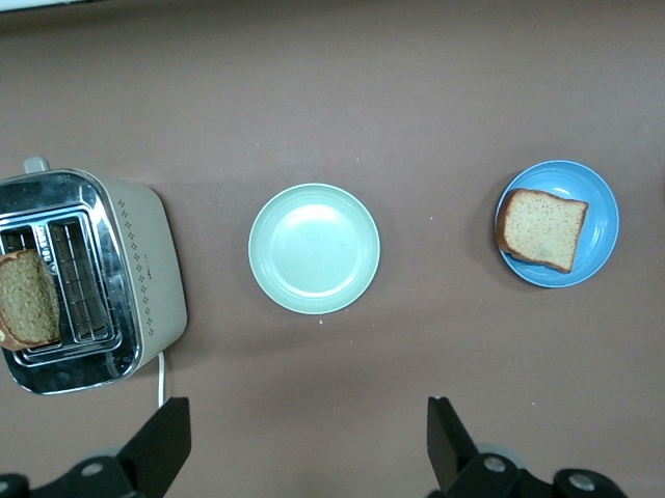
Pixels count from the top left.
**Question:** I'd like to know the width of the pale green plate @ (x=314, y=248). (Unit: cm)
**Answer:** approx. 19.8 cm

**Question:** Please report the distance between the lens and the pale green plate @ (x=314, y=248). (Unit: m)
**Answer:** approx. 0.625 m

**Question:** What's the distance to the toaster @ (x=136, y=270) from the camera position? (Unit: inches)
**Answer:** approx. 18.6 in

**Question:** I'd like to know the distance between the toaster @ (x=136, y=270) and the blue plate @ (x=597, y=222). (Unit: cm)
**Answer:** approx. 67.4 cm

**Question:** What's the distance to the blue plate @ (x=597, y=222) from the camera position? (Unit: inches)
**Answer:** approx. 25.0 in

